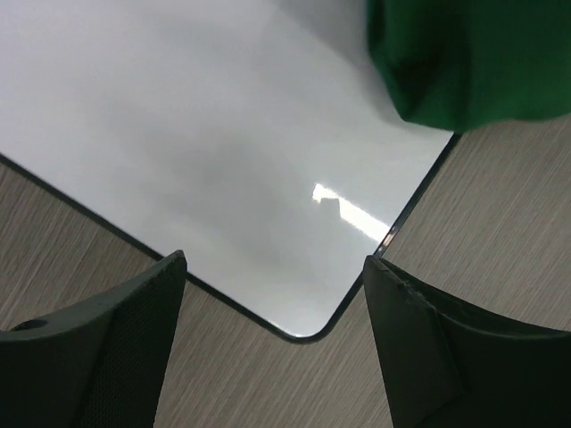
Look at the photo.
For the spot at pixel (x=165, y=114) versus the spot at pixel (x=52, y=380), closer to the camera is the spot at pixel (x=52, y=380).
The spot at pixel (x=179, y=38) lies at roughly 23.0 cm from the camera.
Relative to the camera, the spot at pixel (x=62, y=239) sits at a depth of 24.5 cm.
A straight line from the spot at pixel (x=52, y=380) to the spot at pixel (x=179, y=38) would be 22.5 cm long.
The extra depth of the spot at pixel (x=217, y=372) over the spot at pixel (x=498, y=397) is 18.9 cm.
The spot at pixel (x=465, y=245) lies at roughly 24.2 cm from the camera.
